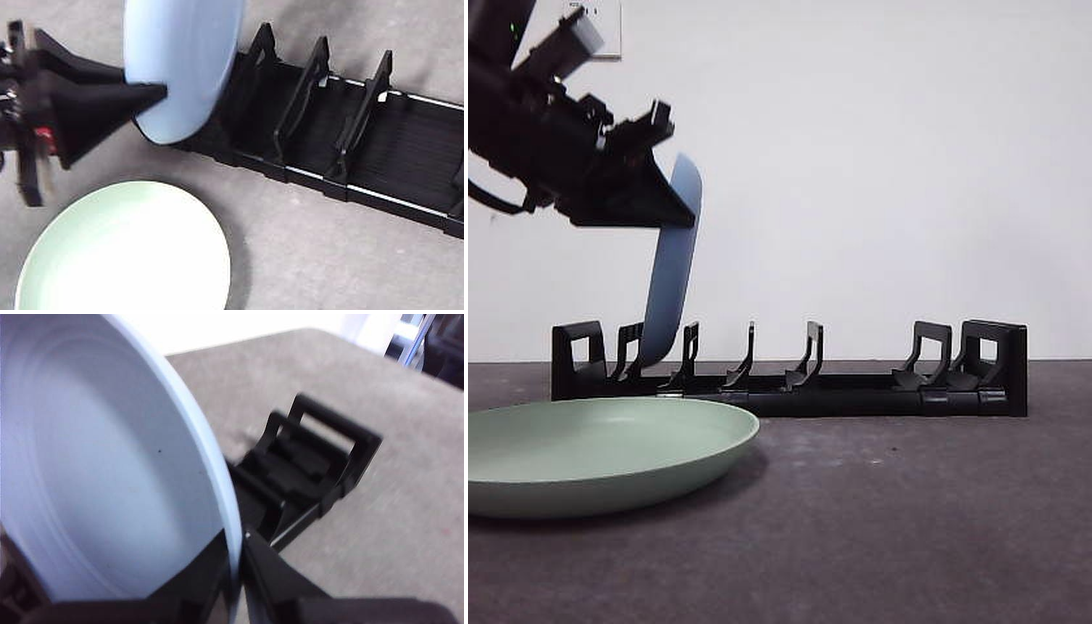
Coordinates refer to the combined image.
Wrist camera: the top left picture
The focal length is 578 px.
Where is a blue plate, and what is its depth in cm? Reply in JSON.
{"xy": [184, 31], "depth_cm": 40.2}
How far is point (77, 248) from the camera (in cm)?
54.4
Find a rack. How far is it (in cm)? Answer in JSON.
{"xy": [412, 155], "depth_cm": 52.0}
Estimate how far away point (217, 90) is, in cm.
49.8
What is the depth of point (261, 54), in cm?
58.1
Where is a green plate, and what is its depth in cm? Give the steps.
Location: (125, 277)
Opposite edges: (15, 309), (230, 258)
Span in the image = √((230 - 15)² + (309 - 258)²) = 221 px
Actual span ≈ 19.6 cm
Distance = focal length × actual span / span in the image = 578 × 19.6 / 221 = 51.3 cm
